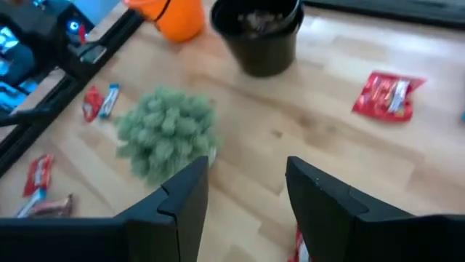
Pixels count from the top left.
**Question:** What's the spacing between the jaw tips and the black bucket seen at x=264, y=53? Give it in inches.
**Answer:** about 11.5 inches

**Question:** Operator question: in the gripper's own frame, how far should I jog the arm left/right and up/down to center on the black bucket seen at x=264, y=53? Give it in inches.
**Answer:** right by 1.5 inches, up by 1.5 inches

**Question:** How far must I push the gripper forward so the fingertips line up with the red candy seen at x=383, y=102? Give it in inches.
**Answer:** about 9.1 inches

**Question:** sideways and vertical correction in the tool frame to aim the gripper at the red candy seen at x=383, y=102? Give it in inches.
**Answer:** right by 8.1 inches, down by 1.1 inches

